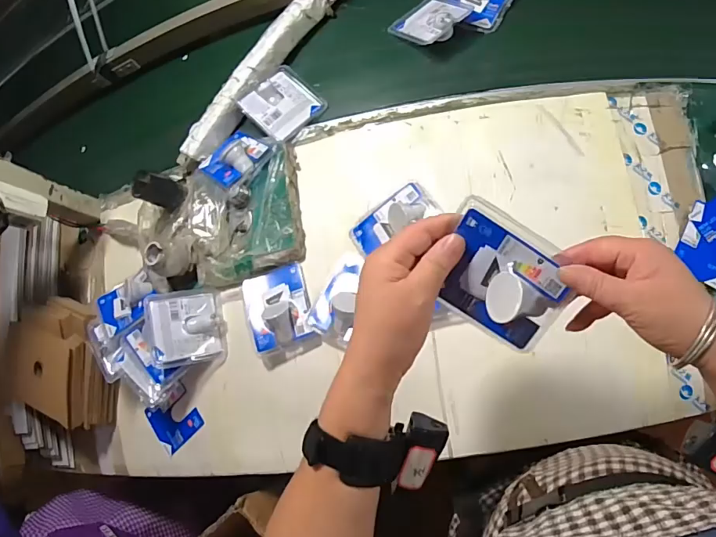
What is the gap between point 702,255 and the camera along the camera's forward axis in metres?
0.43

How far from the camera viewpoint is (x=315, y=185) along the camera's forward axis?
0.59 meters

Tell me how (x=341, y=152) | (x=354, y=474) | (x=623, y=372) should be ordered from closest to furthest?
(x=354, y=474) < (x=623, y=372) < (x=341, y=152)

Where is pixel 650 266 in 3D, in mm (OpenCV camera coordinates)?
(182, -4, 263)

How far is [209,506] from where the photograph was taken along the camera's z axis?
0.73 meters

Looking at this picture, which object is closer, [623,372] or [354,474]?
[354,474]

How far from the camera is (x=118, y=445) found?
24.68 inches

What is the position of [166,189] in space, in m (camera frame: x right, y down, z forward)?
(-0.243, -0.099, 0.558)

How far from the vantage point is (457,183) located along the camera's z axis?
0.53 m

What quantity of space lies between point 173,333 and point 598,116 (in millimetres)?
573

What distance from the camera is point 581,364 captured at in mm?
457

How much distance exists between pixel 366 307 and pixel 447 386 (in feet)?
0.72

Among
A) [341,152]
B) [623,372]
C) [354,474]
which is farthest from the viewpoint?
[341,152]

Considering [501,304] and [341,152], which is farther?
[341,152]

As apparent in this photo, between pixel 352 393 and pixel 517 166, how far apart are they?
338 millimetres

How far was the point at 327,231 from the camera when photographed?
1.872 ft

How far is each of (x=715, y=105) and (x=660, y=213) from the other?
181 mm

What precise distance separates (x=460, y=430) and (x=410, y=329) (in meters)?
0.22

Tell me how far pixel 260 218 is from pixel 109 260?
0.30 m

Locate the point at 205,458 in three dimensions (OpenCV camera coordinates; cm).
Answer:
(-21.4, 23.3, 57.4)

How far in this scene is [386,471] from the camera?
12.61 inches

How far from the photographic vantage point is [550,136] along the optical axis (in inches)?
20.15

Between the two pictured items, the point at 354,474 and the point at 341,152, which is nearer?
the point at 354,474
